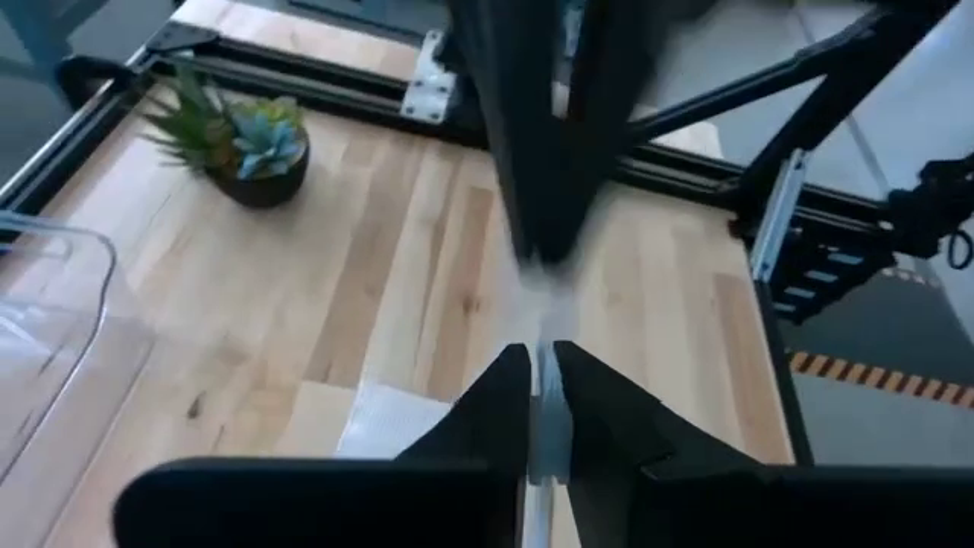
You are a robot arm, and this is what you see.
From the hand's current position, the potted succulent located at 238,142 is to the left.
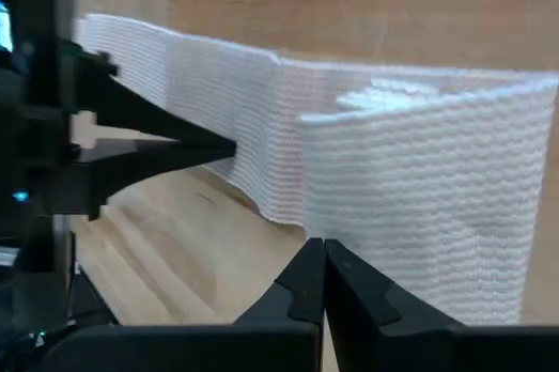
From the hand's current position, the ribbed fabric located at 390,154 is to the right.
